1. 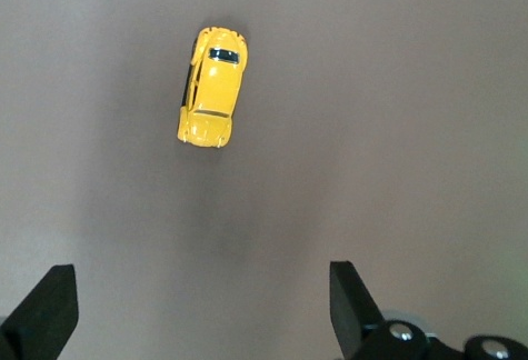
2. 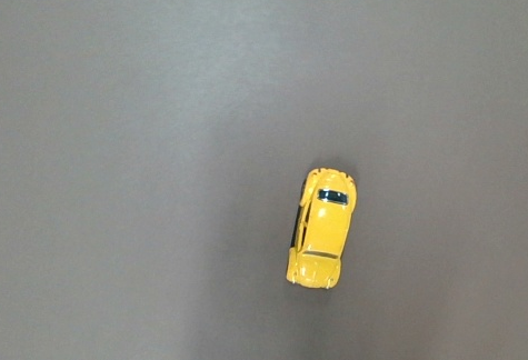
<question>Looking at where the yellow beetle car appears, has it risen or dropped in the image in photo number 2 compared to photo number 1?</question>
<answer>dropped</answer>
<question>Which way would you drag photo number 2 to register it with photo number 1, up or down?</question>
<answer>up</answer>
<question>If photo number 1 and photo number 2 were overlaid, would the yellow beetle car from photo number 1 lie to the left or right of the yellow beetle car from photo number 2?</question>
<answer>left</answer>
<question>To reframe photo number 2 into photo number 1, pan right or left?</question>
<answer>right</answer>
